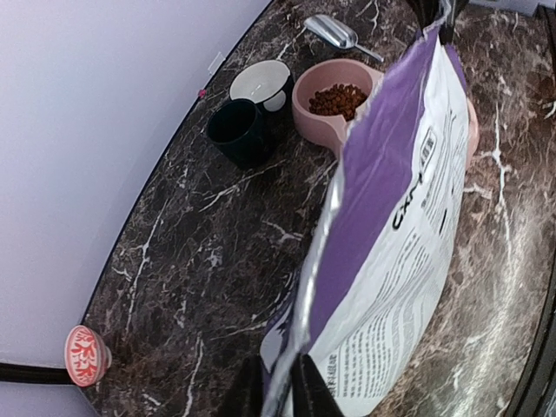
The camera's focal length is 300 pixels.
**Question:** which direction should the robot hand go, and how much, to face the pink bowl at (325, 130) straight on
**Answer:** 7.4 cm right, then 2.2 cm up

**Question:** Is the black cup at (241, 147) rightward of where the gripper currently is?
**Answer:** no

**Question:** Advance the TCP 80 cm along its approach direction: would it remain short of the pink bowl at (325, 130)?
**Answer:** no

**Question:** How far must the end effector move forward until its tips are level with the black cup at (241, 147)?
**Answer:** 36.8 cm

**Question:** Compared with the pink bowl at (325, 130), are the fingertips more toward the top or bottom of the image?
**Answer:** bottom

